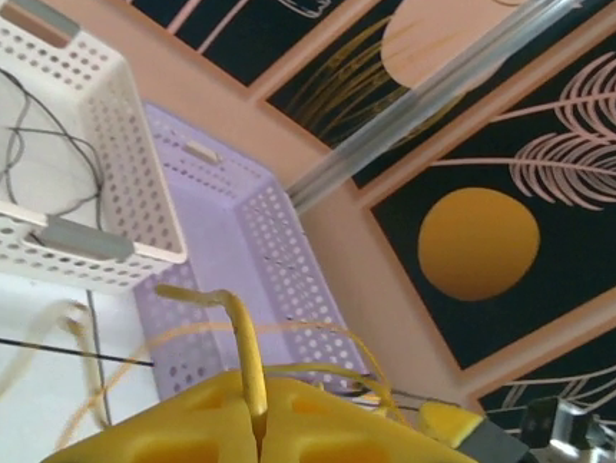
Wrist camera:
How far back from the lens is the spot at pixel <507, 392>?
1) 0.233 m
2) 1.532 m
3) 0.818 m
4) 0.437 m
3) 0.818 m
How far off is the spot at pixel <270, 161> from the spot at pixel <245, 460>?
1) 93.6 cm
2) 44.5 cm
1) 93.6 cm
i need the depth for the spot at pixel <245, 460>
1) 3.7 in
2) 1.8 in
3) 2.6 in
3) 2.6 in
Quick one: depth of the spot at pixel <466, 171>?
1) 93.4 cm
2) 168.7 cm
1) 93.4 cm
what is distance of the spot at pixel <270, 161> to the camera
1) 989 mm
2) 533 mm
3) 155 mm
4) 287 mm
1) 989 mm
